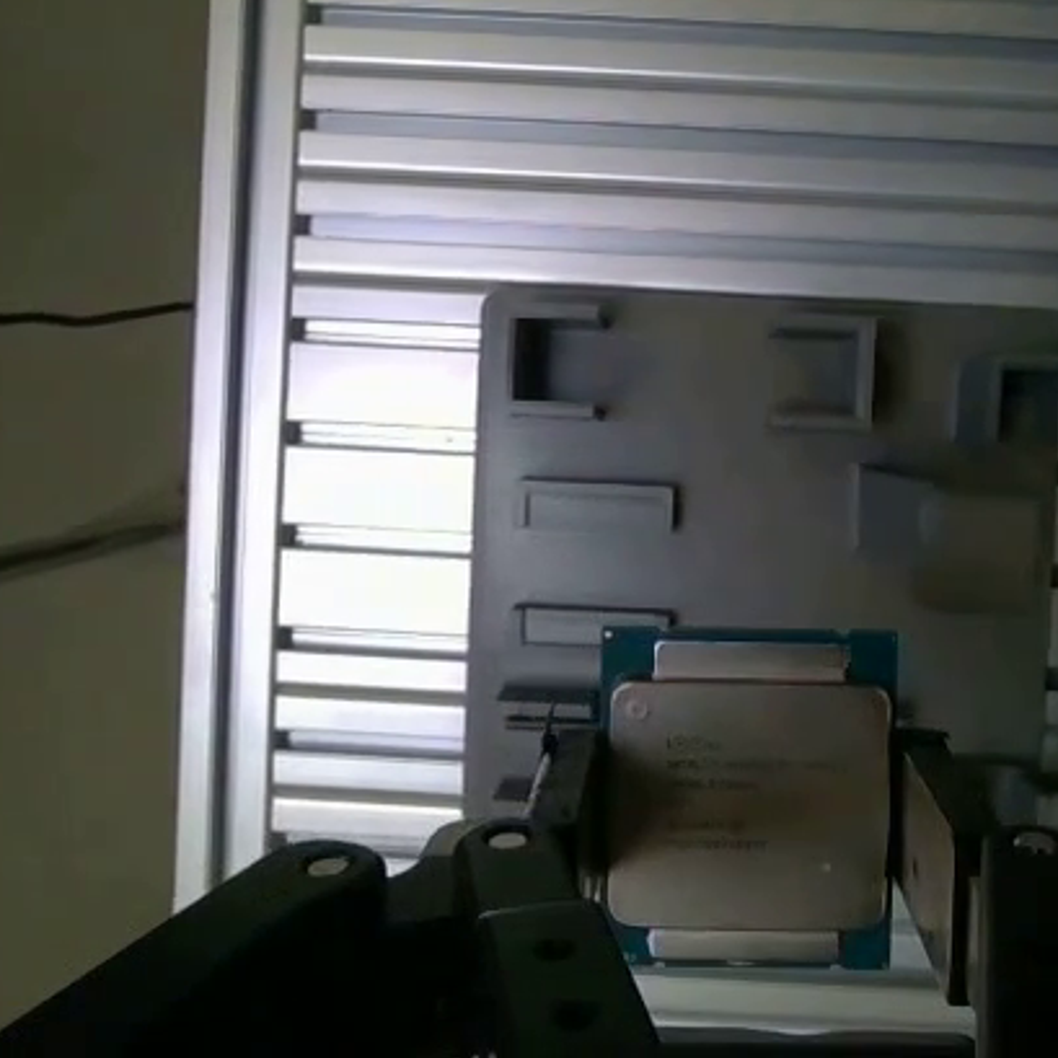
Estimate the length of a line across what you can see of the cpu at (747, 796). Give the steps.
Actual span ~ 5.0 cm
Edge pixels: (745, 964), (750, 633)
Span in the image = sqrt((750 - 745)**2 + (964 - 633)**2) = 331 px
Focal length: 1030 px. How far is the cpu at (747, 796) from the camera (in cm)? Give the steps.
Distance from the camera = focal length * actual span / span in the image = 1030 * 5.0 / 331 = 15.6 cm
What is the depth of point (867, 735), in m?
0.15
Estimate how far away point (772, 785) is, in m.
0.15
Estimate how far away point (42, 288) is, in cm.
122.0
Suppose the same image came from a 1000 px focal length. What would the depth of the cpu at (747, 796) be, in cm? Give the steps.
Distance from the camera = focal length * actual span / span in the image = 1000 * 5.0 / 331 = 15.1 cm
